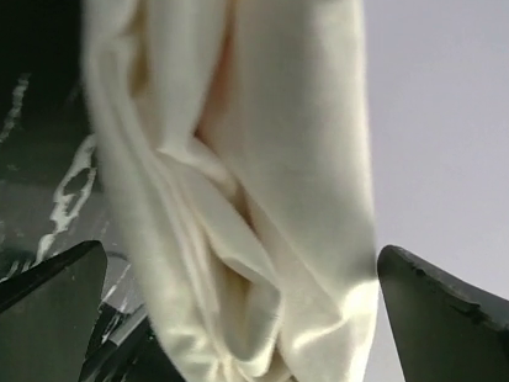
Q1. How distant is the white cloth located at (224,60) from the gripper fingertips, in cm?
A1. roughly 6.3 cm

